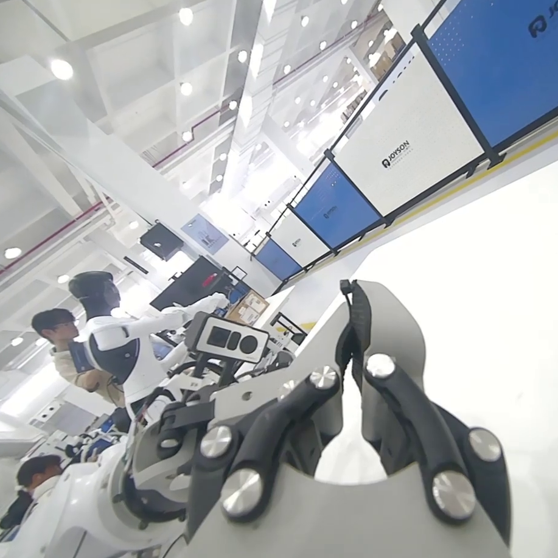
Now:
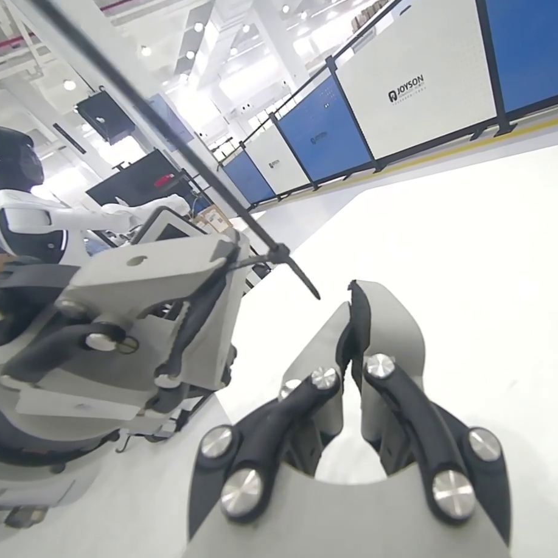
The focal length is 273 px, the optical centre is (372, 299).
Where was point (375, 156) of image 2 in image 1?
[382, 213]
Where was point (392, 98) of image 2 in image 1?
[386, 165]
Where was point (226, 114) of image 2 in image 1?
[252, 213]
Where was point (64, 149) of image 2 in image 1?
[132, 273]
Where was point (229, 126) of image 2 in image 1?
[255, 222]
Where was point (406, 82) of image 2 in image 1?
[395, 149]
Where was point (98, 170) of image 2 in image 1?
[158, 283]
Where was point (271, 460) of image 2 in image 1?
on the gripper
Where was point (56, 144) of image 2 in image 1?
[125, 271]
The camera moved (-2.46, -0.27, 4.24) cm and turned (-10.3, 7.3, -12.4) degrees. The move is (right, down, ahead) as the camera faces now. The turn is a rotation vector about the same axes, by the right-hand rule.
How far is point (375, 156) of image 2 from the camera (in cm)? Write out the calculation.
In image 1: (382, 213)
Lens distortion: small
With the camera's turn undone = (382, 213) rotated by (10.3, -7.3, 12.4) degrees = (372, 156)
Disparity in x = 372 - 375 = -3 px, too small to triangulate
Depth by eye ~ 261.4 cm
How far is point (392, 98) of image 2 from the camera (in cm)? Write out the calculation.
In image 1: (386, 165)
Lens distortion: small
With the camera's turn undone = (386, 165) rotated by (10.3, -7.3, 12.4) degrees = (388, 102)
Disparity in x = 388 - 392 = -4 px, too small to triangulate
Depth by eye ~ 216.8 cm
